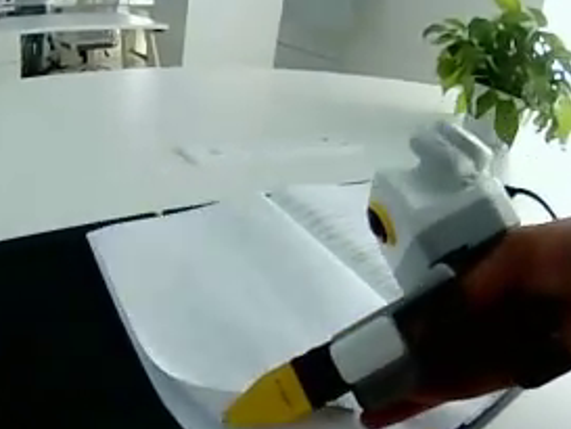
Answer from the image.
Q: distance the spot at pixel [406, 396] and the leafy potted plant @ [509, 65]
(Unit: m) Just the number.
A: 0.843
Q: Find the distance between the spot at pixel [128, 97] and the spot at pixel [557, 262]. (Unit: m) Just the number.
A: 0.766
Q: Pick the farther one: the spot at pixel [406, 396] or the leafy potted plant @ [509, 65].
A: leafy potted plant @ [509, 65]
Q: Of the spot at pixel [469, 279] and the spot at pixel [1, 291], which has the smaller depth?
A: spot at pixel [469, 279]
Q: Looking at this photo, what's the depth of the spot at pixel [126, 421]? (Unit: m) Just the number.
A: 0.212
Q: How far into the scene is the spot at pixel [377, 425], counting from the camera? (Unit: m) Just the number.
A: 0.213
